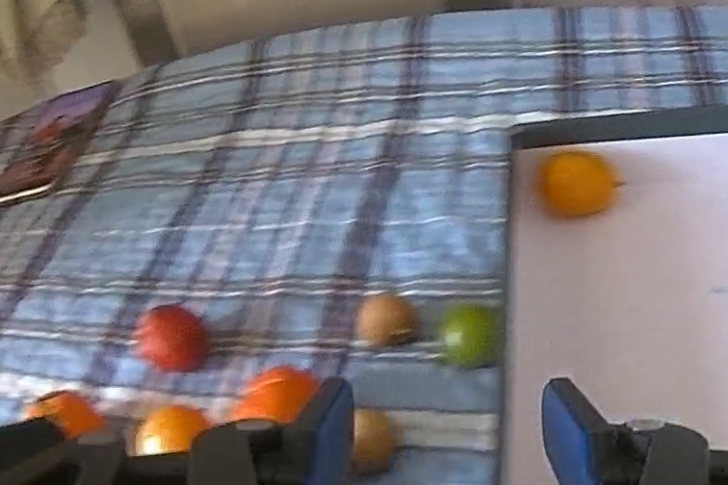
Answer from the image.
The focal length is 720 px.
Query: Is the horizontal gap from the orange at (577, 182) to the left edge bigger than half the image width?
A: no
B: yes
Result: B
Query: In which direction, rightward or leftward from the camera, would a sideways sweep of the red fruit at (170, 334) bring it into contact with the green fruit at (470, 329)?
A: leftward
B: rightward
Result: B
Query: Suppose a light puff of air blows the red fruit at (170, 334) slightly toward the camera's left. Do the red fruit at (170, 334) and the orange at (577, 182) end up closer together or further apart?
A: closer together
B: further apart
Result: B
